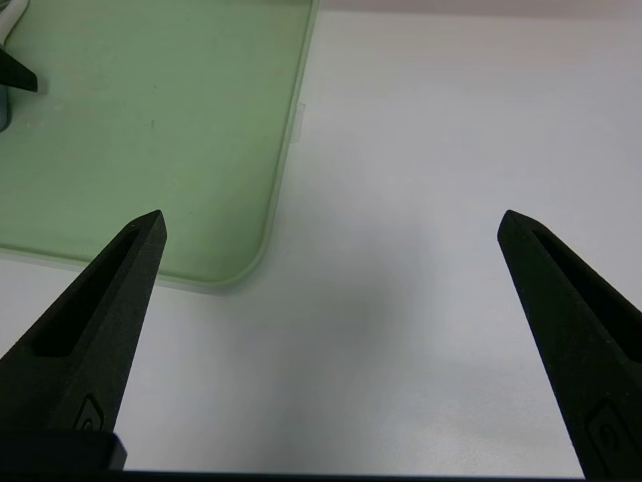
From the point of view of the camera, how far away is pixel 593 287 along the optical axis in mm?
91

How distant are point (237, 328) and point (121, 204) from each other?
12.4cm

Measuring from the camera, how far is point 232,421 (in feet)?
0.825

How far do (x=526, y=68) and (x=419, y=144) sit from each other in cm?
8.9

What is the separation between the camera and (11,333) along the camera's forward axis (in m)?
0.281

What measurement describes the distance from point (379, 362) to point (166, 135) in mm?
215

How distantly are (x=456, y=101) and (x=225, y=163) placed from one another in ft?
0.529

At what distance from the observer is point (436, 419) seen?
0.791 ft

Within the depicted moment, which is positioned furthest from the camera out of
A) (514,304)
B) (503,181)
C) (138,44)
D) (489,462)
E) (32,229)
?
(138,44)

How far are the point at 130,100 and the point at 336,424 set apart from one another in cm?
27.3

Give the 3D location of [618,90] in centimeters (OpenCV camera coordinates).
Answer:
(18.8, -9.6, 28.6)

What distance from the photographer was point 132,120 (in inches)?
12.50

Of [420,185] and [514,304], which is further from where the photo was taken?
[420,185]

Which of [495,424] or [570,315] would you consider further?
[495,424]

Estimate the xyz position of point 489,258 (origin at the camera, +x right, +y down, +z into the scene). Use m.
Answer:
(0.099, 0.011, 0.263)

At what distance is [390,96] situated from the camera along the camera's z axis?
30.2 cm

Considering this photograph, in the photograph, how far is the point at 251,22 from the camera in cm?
33.1

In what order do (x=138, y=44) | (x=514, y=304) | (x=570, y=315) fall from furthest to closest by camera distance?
(x=138, y=44), (x=514, y=304), (x=570, y=315)

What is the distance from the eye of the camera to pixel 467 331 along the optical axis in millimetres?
253

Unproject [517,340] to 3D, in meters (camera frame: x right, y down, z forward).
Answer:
(0.110, 0.056, 0.249)

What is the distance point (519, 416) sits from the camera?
23.7cm

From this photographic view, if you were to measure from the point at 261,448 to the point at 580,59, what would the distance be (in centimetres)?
31.8

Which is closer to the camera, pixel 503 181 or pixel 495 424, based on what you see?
pixel 495 424
